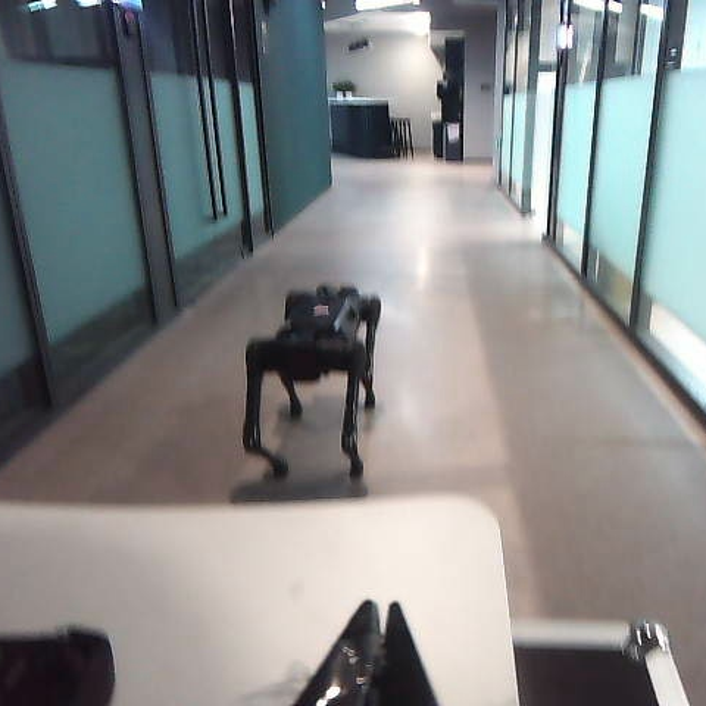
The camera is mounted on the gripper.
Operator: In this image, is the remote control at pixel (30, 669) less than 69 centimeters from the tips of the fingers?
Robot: yes
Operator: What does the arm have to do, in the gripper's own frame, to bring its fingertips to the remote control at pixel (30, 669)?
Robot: left 24.3 centimeters, down 29.3 centimeters, forward 17.6 centimeters
